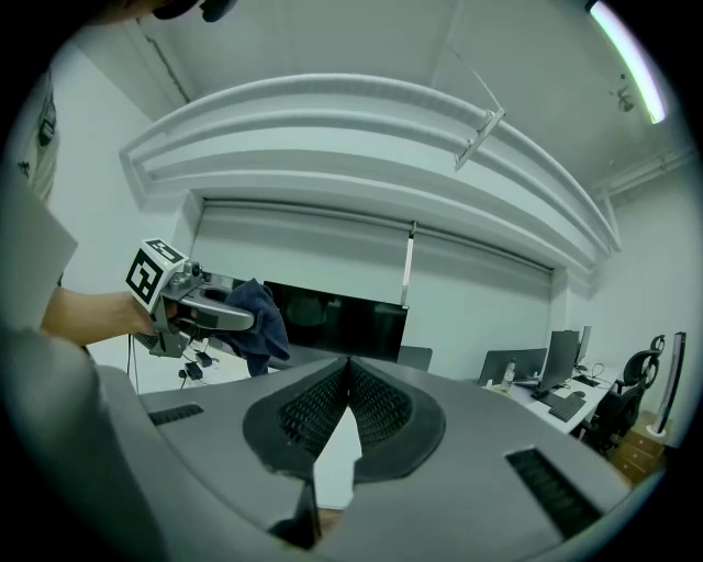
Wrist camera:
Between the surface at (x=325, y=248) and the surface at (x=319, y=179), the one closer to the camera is the surface at (x=319, y=179).
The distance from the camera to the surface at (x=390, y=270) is 113.7cm.
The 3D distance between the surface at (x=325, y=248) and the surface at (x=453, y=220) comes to 89.5cm.
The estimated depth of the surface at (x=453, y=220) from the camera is 97.4cm.
